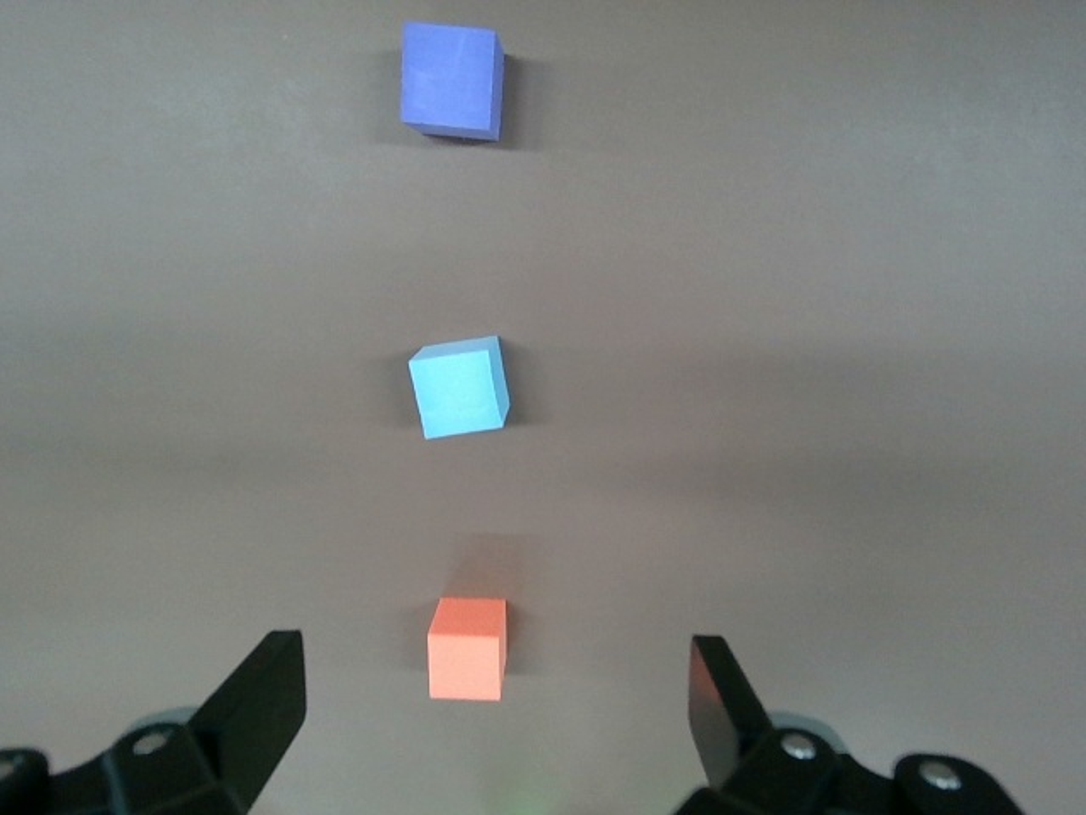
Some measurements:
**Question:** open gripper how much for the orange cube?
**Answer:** 68 mm

